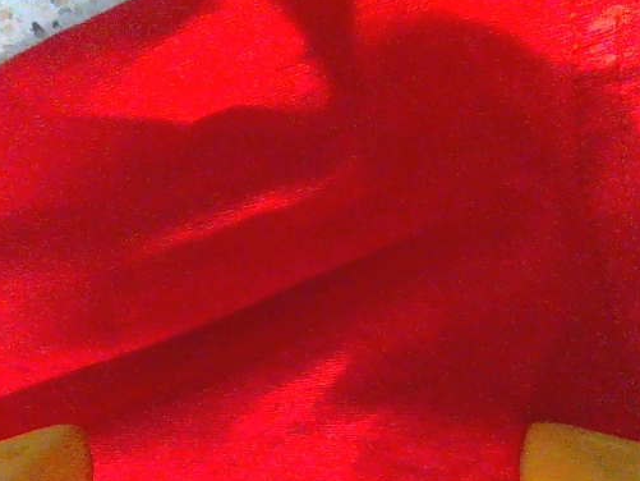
Q: Give me the range from the camera to the point at <27, 223>.
A: around 10.1cm
Q: Any idea how far the point at <300, 177> is from the point at <235, 154>?
A: around 1.3cm
Q: Is distance camera to the point at <546, 82> smaller than 6cm? True or false?
A: false
Q: Let me know the depth of the point at <235, 154>.
A: around 9.6cm
